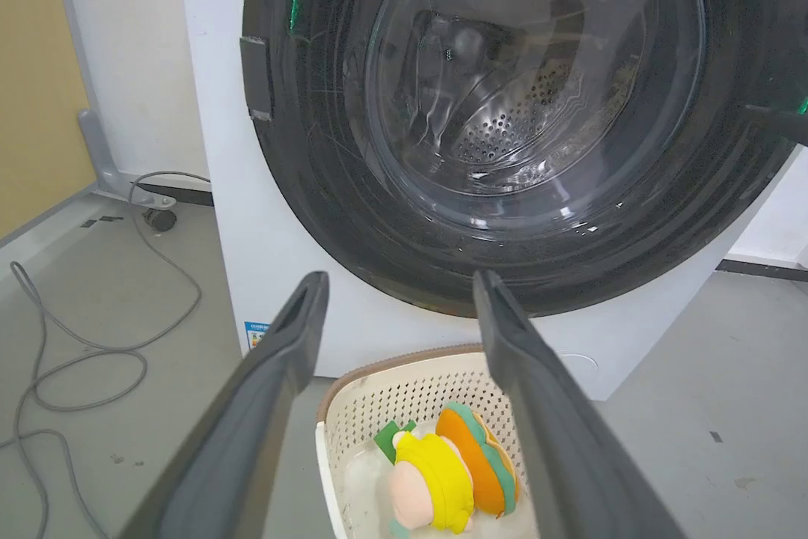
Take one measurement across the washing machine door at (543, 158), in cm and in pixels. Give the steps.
Physical size ≈ 48.7 cm
Opposite edges: (265, 158), (786, 158)
Apparent size = 786 - 265 = 521 px
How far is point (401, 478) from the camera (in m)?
0.455
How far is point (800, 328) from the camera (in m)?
0.920
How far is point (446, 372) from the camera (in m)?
0.531
